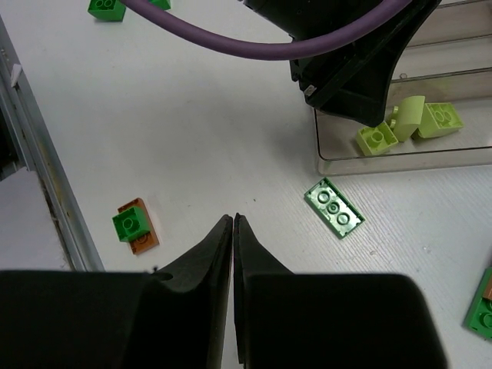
Is the bright green brick at column 479, row 318 closer to the image's right edge than to its left edge?
Yes
Suppose the lens faces south horizontally: is the orange-brown lego at column 149, row 240 more to the west or east of the image centre?
East
With image x growing to the right, if the target is the orange-brown lego at column 149, row 240 and the gripper is at the bright green lego at column 325, row 199, is the error (target x minus gripper x) positive or negative?
Negative
Copying the photo's arrangement of the bright green lego at column 325, row 199 and the bright green brick at column 479, row 318 onto a shelf, which side would the bright green brick at column 479, row 318 occupy, right or left?
Right
